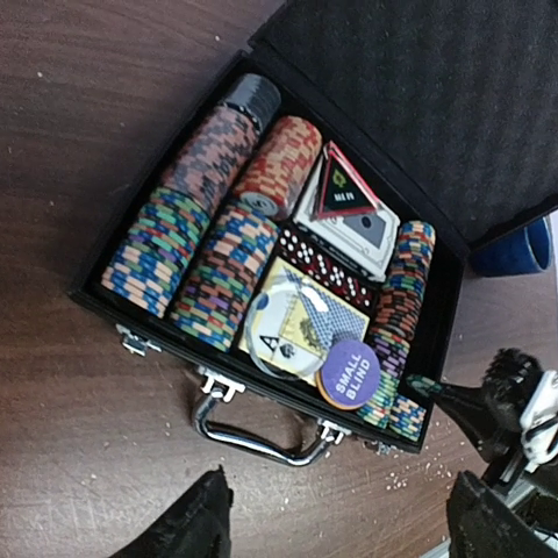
If the photo were flipped upside down, which of the silver latch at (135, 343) or the dark blue cup would end up nearer the top edge?
The silver latch

If someone viewed this photo upside down, would the dark blue cup look lower than the silver latch to them?
Yes

Of the two ends of the x-interval covering the dark blue cup and the silver latch, which, left or right, is set by the dark blue cup?
Right

If this photo were printed on thin paper and viewed from the printed side, on which side would the dark blue cup be: right or left?
Right

